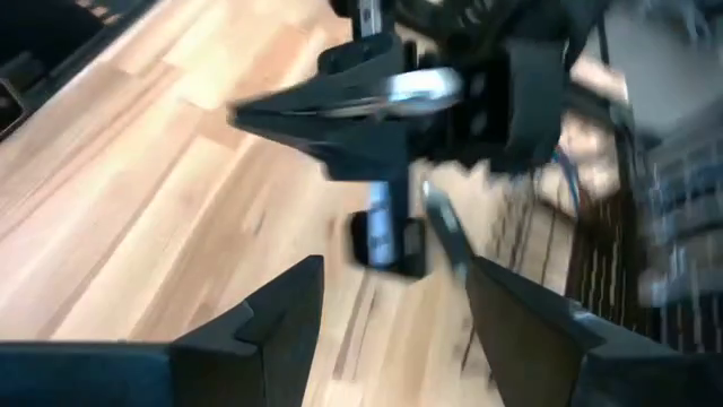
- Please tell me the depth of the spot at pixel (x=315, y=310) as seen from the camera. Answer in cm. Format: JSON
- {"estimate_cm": 9.2}
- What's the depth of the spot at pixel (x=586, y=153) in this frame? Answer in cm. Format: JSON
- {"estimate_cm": 58.7}
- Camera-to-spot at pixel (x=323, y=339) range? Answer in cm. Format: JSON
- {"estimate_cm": 34.2}
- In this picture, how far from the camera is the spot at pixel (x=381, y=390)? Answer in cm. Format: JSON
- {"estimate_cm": 33.7}
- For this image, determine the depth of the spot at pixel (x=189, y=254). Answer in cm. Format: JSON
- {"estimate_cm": 33.8}
